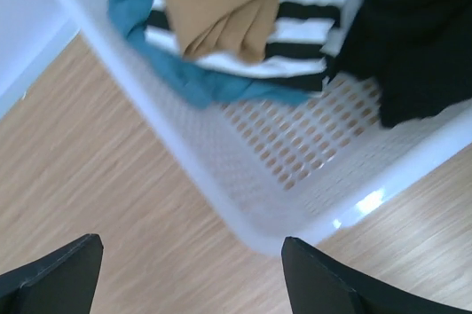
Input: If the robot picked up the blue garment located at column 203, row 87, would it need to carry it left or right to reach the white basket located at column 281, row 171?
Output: right
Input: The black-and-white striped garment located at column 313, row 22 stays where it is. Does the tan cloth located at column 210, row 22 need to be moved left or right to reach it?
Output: right
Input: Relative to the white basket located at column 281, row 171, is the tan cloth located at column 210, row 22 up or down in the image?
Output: up
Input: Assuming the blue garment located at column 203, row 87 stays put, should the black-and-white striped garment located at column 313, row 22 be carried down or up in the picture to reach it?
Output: down
